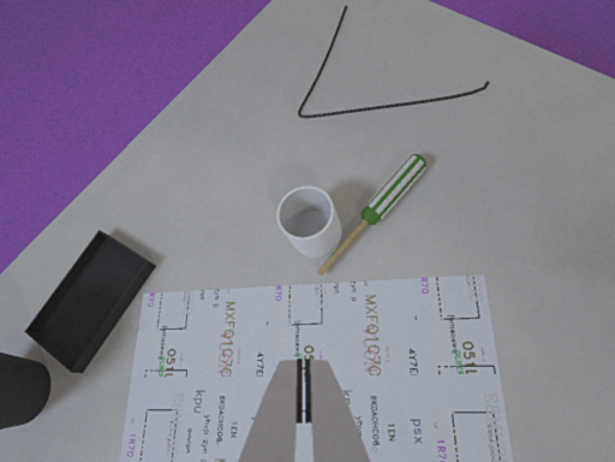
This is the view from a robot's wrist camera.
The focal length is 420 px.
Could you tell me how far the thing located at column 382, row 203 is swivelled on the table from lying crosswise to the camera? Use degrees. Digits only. 47
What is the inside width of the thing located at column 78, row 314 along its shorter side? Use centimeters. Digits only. 6.5
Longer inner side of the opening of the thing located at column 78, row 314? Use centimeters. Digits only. 10.8
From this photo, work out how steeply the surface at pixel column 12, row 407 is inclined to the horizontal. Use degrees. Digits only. 84
